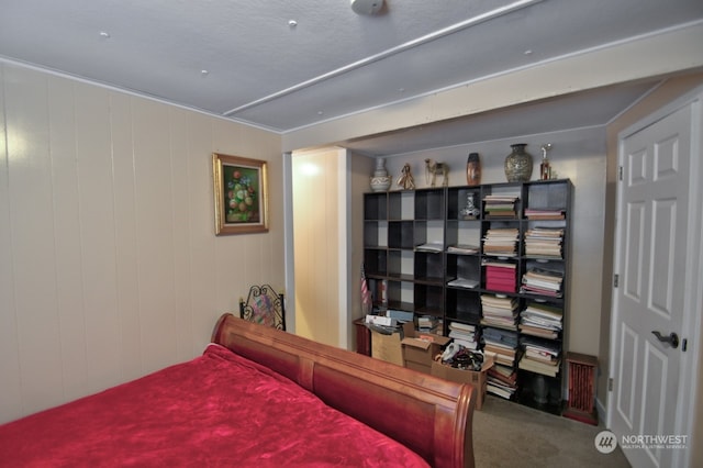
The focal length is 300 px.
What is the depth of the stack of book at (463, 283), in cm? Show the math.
Edge pixels: (449, 281), (478, 284)
Real span ≈ 29.4 cm
Span in pixels = √((478 − 449)² + (284 − 281)²) = 29 px
Depth = focal length × real span ÷ span in pixels = 300 × 29.4 ÷ 29 = 304.1 cm
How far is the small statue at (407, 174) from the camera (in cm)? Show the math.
Edge pixels: (405, 163), (410, 189)
Real span ≈ 29.9 cm
Span in pixels = √((410 − 405)² + (189 − 163)²) = 26 px
Depth = focal length × real span ÷ span in pixels = 300 × 29.9 ÷ 26 = 345.0 cm
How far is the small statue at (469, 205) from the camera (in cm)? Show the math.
Edge pixels: (469, 191), (469, 219)
Real span ≈ 27.4 cm
Span in pixels = 219 − 191 = 28 px
Depth = focal length × real span ÷ span in pixels = 300 × 27.4 ÷ 28 = 293.6 cm
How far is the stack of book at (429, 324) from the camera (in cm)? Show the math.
Edge pixels: (417, 324), (441, 324)
Real span ≈ 25.8 cm
Span in pixels = 441 − 417 = 24 px
Depth = focal length × real span ÷ span in pixels = 300 × 25.8 ÷ 24 = 322.5 cm
